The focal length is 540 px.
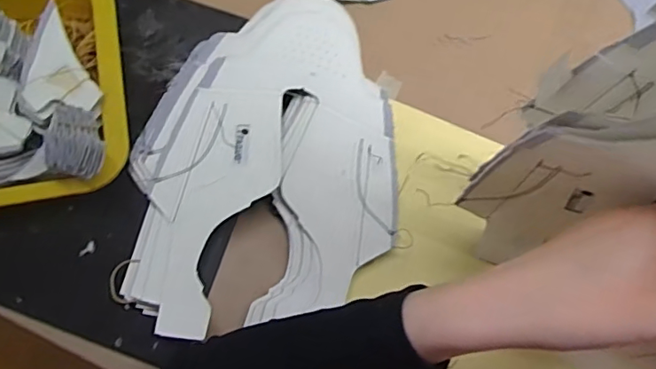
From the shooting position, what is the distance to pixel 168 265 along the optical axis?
408 mm

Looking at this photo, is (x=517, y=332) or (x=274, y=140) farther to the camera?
(x=274, y=140)

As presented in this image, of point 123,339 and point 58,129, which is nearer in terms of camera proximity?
point 58,129

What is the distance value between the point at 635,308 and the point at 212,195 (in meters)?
0.293

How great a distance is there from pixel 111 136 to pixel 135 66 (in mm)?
95

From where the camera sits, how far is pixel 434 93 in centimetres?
51.0

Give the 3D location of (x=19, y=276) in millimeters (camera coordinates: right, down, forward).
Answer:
(-245, 72, 421)

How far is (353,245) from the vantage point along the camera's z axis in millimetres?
449

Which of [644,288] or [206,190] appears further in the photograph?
[206,190]

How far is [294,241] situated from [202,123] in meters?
0.123

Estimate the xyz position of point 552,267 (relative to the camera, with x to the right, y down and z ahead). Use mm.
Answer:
(104, 38, 257)

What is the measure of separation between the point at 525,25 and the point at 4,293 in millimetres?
515

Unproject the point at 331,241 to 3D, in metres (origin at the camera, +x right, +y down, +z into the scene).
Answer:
(0.003, 0.047, 0.447)

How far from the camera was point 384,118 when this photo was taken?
47.6 centimetres

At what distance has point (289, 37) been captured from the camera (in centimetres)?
45.9

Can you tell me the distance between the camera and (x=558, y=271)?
25.4 centimetres

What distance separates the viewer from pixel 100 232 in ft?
1.429

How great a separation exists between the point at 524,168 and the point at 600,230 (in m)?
0.067

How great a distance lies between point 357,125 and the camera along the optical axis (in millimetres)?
471

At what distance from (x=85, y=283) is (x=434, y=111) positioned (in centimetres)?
33.6

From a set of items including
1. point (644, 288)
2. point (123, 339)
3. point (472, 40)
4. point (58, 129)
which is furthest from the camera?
point (472, 40)

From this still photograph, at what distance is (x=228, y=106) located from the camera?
444mm

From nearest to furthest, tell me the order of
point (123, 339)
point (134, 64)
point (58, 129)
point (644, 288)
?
1. point (644, 288)
2. point (58, 129)
3. point (123, 339)
4. point (134, 64)
